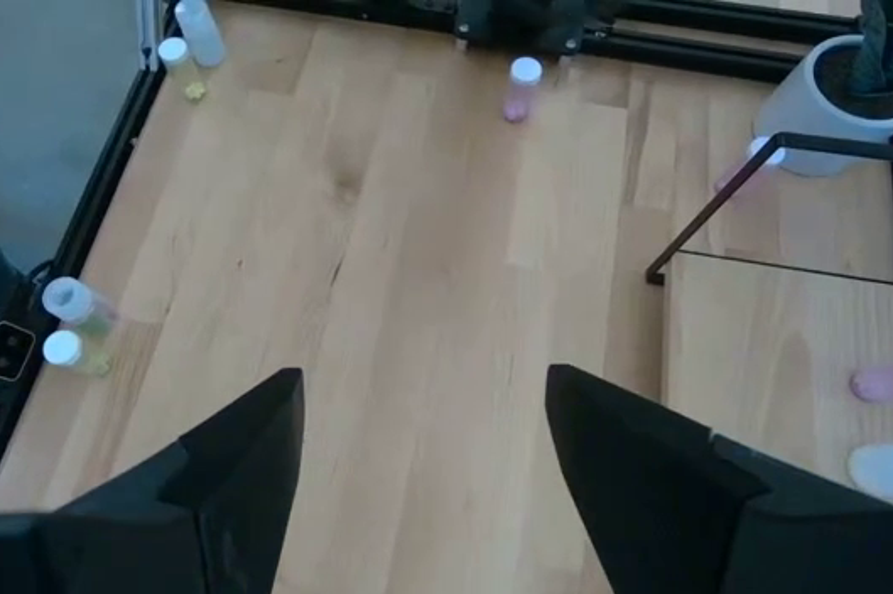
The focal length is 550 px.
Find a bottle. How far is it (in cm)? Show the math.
Position in the image: (181, 66)
Edges: (166, 39), (198, 98)
Apparent span = sqrt((198 - 166)^2 + (98 - 39)^2) = 67 px
Real span ≈ 6.3 cm
Distance from the camera = focal length * real span / apparent span = 550 * 6.3 / 67 = 51.7 cm
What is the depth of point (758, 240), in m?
0.486
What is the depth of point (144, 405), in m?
0.464
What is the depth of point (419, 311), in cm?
47.9
